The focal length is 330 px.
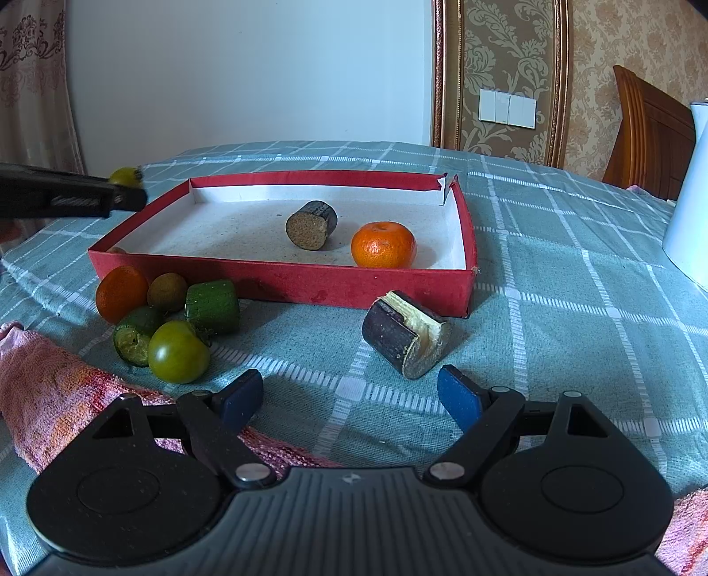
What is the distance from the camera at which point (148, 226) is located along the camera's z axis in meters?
0.303

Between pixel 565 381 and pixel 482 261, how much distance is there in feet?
0.417

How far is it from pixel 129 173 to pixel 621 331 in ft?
1.258

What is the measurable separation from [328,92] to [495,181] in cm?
60.8

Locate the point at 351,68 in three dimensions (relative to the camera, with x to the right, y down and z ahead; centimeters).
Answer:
(0.5, -62.0, 75.7)

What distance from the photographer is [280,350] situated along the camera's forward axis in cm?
18.2

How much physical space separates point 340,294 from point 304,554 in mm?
169

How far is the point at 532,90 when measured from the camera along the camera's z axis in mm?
678

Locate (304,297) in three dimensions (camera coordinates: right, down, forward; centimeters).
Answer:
(-2.9, 0.1, 20.7)

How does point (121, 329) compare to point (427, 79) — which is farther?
point (427, 79)

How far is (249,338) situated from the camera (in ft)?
0.624

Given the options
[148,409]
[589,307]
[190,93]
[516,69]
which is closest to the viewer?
[148,409]

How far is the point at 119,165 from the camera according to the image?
2.973 ft

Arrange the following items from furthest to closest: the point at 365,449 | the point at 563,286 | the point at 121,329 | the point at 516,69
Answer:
the point at 516,69 → the point at 563,286 → the point at 121,329 → the point at 365,449

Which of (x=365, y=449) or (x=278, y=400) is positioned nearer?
(x=365, y=449)

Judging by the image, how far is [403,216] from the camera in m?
0.315

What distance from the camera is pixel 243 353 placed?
0.180 metres

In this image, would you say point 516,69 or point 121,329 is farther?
point 516,69

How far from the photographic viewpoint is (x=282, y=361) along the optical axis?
0.175 meters

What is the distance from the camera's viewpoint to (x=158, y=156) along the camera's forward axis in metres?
0.901

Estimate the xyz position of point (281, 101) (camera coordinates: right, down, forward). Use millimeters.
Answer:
(-195, -551, 816)

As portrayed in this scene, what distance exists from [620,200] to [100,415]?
691mm

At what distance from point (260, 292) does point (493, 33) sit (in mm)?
891
